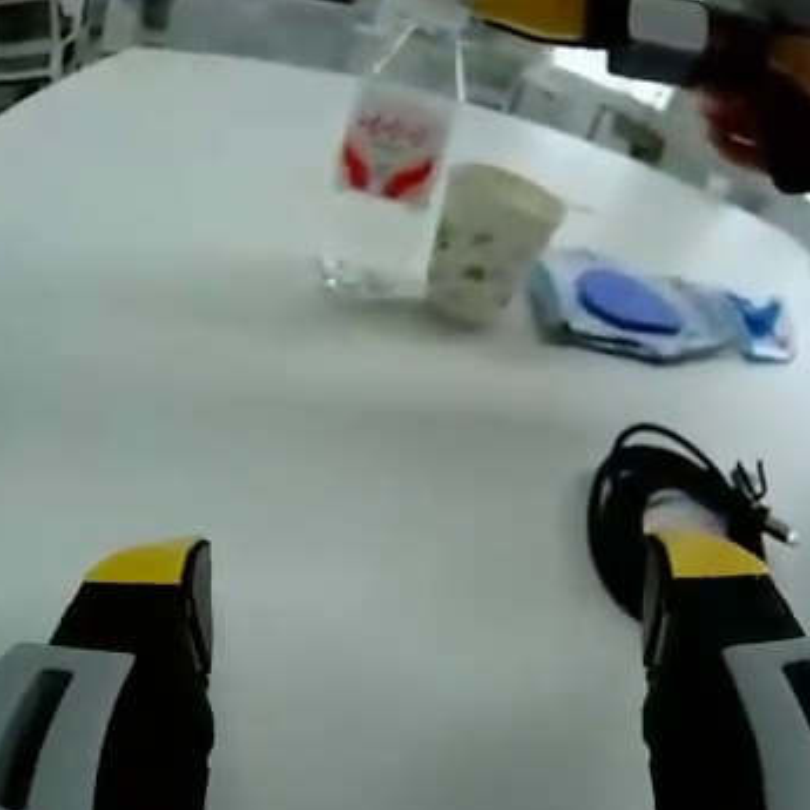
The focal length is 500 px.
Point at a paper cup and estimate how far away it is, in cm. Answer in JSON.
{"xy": [498, 221], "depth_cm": 24.8}
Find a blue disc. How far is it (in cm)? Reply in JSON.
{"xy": [609, 294], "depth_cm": 36.8}
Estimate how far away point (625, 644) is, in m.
0.150
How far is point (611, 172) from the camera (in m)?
0.912
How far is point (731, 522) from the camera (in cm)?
20.8
